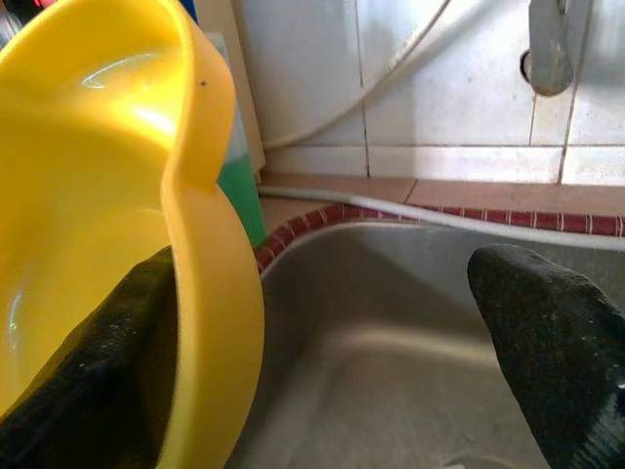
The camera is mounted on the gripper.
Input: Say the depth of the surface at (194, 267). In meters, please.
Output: 0.061 m
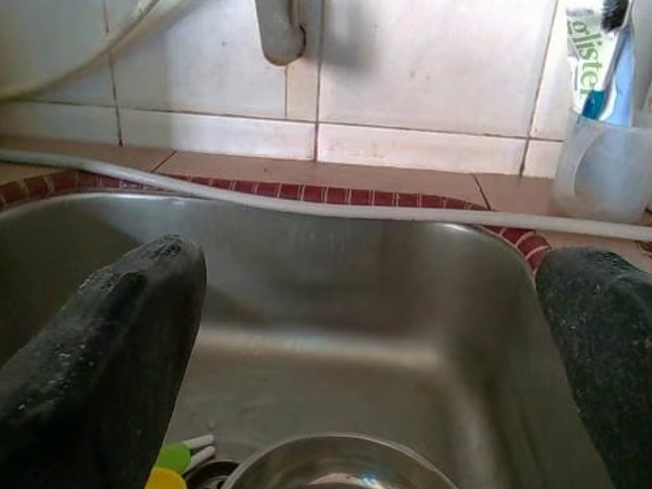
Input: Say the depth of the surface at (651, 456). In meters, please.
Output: 0.069 m
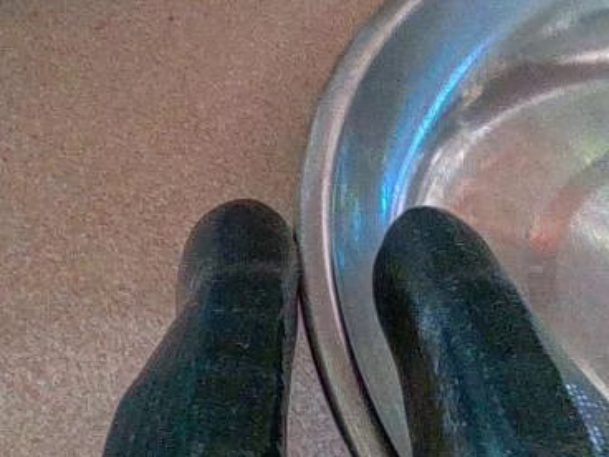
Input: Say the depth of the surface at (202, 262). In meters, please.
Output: 0.085 m
